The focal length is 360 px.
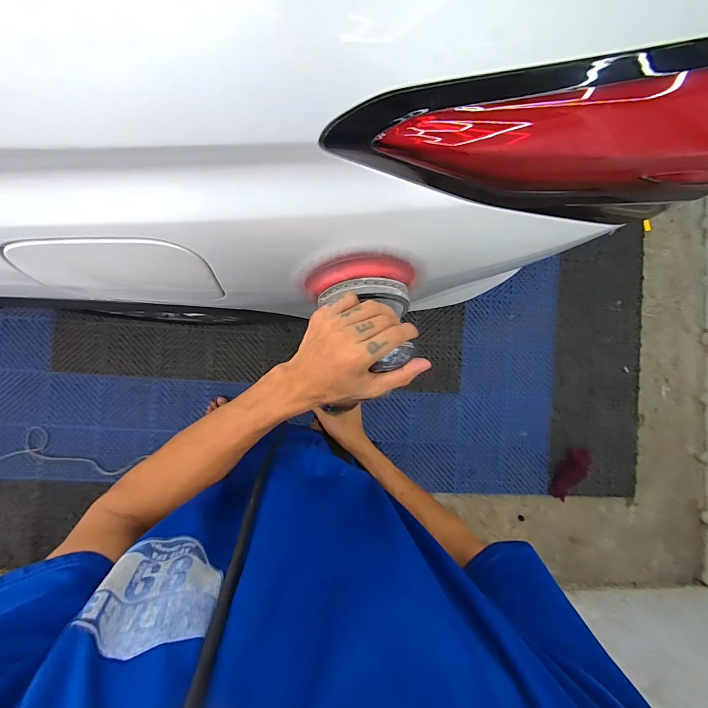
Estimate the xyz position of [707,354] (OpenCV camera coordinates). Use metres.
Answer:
(1.663, -0.007, 1.801)

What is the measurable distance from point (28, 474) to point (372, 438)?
4.372 ft

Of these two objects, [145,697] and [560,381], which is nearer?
[145,697]

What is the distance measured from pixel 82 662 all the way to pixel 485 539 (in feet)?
5.744

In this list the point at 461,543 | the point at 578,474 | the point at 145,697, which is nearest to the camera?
the point at 145,697

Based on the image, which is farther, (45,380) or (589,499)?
(589,499)

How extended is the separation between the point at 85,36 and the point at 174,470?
78.6 centimetres

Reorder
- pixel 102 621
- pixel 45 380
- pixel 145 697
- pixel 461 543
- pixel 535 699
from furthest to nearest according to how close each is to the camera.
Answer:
1. pixel 45 380
2. pixel 461 543
3. pixel 535 699
4. pixel 102 621
5. pixel 145 697

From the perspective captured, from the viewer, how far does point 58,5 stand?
1.762 feet

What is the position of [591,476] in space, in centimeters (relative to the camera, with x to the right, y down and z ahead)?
(98.3, 50.5, 158.9)

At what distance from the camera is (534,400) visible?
1550 millimetres

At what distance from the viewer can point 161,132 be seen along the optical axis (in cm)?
75.7

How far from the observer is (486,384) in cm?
151.9

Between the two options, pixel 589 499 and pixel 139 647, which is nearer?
pixel 139 647

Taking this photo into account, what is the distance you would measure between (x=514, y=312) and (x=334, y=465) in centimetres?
133.1

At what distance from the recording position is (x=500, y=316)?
155.9 centimetres

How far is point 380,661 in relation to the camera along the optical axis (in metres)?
0.212

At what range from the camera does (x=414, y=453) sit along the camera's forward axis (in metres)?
1.486

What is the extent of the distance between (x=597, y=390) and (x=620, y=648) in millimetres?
868

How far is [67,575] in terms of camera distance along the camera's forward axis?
249 millimetres

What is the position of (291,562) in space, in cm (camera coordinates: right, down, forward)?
(-4.5, 14.6, 25.8)

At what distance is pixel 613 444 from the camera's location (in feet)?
5.295

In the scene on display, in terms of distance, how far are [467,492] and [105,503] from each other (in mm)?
1466
